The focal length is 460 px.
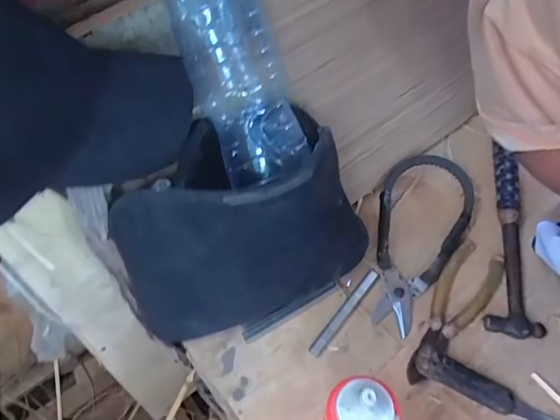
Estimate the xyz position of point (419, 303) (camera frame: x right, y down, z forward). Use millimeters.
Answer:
(145, 97, 485)

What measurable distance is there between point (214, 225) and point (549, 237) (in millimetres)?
309

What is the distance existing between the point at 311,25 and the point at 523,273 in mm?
337

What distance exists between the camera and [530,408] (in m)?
0.434

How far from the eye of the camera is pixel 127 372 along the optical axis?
0.522m

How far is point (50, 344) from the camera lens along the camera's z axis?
1.759ft

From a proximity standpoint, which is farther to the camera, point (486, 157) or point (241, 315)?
point (486, 157)

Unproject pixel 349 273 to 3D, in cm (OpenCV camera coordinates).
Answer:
(7.5, 6.8, 49.9)

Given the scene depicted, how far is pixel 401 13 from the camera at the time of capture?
1.559 feet

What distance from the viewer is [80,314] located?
0.433 metres

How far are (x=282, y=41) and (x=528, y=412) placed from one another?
0.407m

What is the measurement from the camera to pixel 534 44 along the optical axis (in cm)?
24.6

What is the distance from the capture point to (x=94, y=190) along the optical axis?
1.199ft

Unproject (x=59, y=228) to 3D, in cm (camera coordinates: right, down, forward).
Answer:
(-18.7, 1.6, 37.7)

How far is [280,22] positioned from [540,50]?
22.1 centimetres

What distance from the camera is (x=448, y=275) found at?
1.640ft

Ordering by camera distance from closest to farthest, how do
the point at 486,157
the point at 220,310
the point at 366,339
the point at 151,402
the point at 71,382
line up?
1. the point at 220,310
2. the point at 366,339
3. the point at 151,402
4. the point at 486,157
5. the point at 71,382

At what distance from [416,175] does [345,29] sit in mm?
212

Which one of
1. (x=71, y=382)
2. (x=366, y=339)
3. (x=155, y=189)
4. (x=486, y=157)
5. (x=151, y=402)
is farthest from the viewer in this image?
(x=71, y=382)

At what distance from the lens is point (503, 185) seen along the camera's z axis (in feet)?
1.778

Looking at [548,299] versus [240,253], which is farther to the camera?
[548,299]

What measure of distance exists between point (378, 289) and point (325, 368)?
0.327 ft

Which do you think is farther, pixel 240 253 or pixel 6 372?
pixel 6 372
